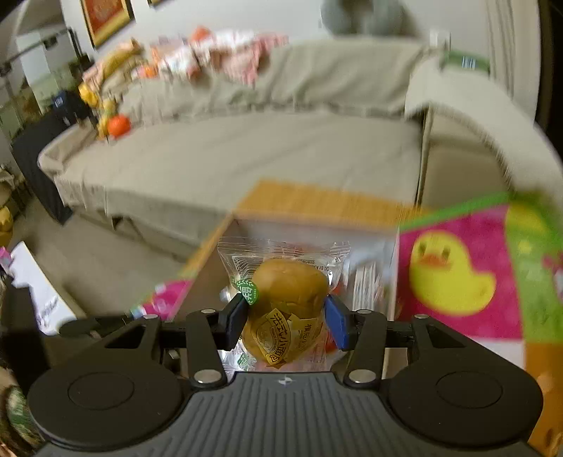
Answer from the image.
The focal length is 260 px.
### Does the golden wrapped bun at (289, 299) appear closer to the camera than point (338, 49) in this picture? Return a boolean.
True

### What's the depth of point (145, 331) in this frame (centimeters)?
7.7

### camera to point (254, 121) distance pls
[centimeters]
87.6

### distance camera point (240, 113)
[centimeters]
99.8

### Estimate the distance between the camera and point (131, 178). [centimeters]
84.0

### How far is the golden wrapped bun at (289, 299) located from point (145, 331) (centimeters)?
6.9

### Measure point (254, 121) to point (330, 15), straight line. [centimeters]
53.9

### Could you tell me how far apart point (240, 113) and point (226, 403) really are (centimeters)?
111.6

